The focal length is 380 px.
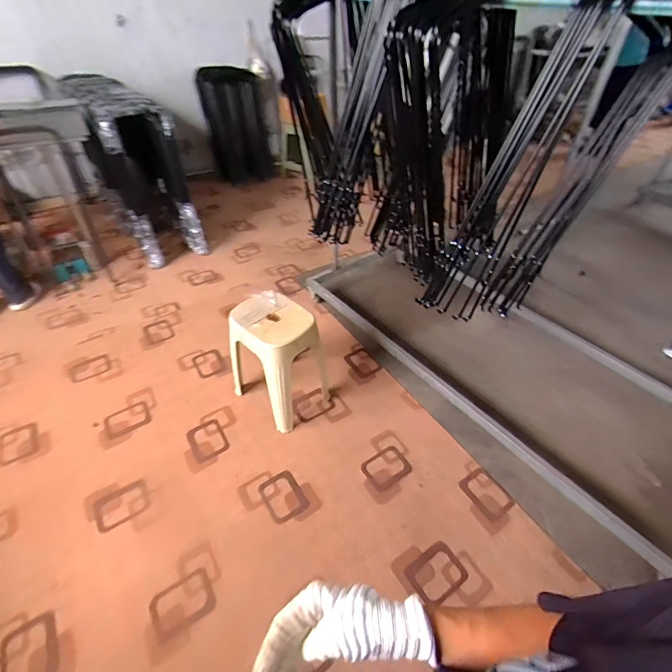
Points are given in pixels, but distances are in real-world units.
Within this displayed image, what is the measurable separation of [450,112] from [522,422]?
1492 millimetres

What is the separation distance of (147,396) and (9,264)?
132.9 centimetres

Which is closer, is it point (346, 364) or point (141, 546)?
point (141, 546)

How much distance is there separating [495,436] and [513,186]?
0.957 metres

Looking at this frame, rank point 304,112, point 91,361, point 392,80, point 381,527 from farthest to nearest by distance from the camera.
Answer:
point 91,361 → point 304,112 → point 381,527 → point 392,80

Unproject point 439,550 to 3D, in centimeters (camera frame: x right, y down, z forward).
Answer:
(34.9, 72.0, 128.2)

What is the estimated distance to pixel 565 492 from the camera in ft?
4.445

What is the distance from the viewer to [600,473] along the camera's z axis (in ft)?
5.927

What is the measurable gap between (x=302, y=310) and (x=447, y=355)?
0.909 m

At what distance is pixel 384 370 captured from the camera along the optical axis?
198.8cm

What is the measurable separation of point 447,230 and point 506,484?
4.186 feet

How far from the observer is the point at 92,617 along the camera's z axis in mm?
1180

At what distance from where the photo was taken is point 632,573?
3.835 feet

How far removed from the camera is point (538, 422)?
186.0 cm

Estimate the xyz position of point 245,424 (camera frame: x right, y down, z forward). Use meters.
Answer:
(-0.407, 0.397, 1.714)

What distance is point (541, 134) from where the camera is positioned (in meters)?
1.043

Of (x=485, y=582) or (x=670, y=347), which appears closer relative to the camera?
(x=485, y=582)

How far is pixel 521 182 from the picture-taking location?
1135 mm

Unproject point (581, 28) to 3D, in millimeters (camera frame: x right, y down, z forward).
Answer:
(584, -732, 906)

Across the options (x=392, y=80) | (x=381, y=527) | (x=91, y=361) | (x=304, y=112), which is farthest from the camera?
(x=91, y=361)

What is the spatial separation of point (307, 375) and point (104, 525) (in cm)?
97.2

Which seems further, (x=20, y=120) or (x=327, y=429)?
(x=20, y=120)

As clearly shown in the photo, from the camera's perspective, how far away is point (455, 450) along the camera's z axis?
62.84 inches
